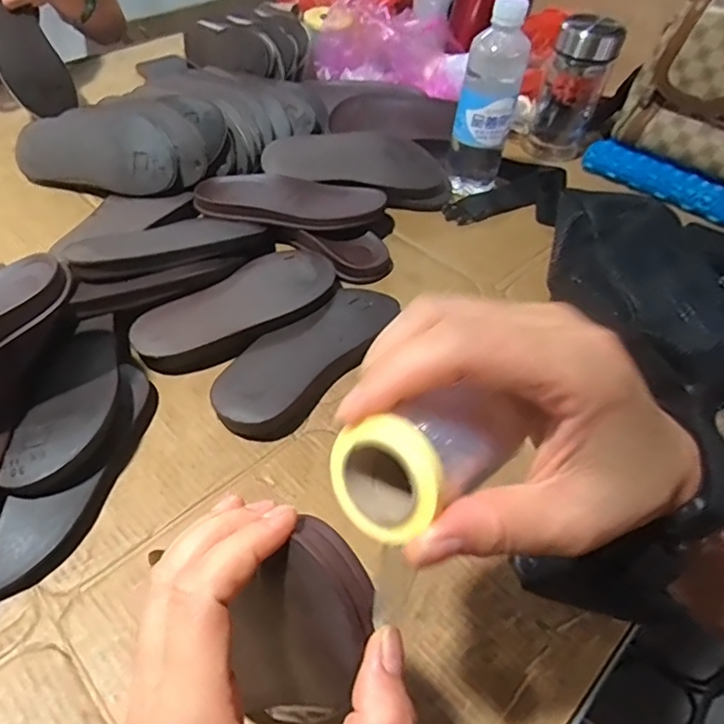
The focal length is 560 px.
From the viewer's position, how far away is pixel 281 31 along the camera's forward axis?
2.595ft

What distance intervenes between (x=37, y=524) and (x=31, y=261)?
0.186m

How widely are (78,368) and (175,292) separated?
4.67 inches

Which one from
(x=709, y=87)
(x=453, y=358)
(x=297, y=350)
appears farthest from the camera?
(x=709, y=87)

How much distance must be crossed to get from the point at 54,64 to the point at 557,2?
2.485ft

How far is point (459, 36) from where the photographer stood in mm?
937

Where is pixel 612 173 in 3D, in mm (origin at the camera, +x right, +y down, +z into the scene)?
(318, -244, 768)

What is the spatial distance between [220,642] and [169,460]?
0.902 ft

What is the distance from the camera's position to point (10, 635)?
326 millimetres

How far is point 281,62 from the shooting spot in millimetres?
800

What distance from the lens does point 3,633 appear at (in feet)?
1.070

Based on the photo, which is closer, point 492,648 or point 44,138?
point 492,648

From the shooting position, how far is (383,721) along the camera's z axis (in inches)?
6.91

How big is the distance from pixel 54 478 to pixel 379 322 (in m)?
0.298

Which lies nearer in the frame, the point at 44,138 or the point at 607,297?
the point at 607,297

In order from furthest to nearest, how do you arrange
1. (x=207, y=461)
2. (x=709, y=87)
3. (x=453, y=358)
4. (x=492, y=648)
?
1. (x=709, y=87)
2. (x=207, y=461)
3. (x=492, y=648)
4. (x=453, y=358)

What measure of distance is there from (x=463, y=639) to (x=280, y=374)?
232mm

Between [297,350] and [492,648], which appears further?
[297,350]

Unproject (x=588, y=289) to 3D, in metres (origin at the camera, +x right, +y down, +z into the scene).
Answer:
(0.195, -0.064, 0.520)

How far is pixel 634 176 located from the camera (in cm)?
75.8

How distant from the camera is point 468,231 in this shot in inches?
25.87

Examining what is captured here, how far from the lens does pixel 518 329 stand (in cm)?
18.4

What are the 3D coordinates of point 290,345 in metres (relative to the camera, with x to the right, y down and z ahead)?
(-0.065, -0.014, 0.488)
